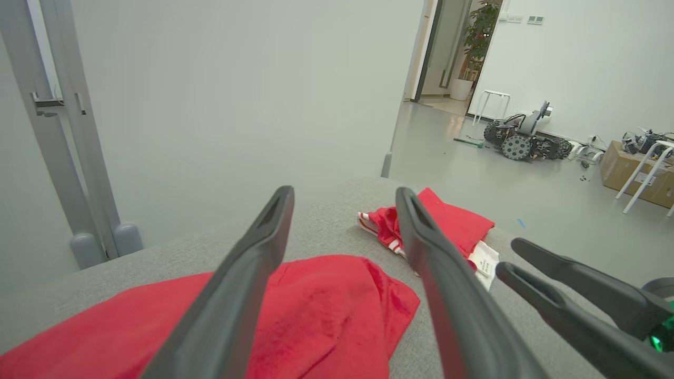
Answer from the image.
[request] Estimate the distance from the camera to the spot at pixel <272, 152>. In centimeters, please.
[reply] It's roughly 71.0 centimetres from the lens.
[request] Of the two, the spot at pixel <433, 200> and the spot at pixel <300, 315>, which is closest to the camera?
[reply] Pretty sure it's the spot at pixel <300, 315>.
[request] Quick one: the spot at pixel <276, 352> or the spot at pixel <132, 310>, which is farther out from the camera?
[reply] The farther one is the spot at pixel <132, 310>.
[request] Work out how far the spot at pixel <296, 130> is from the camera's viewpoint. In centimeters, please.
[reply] About 73.2 centimetres from the camera.
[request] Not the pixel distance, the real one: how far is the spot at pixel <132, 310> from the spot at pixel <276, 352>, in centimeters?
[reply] Around 12.7 centimetres, point to point.
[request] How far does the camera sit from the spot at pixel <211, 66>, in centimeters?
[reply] That's 52.0 centimetres.
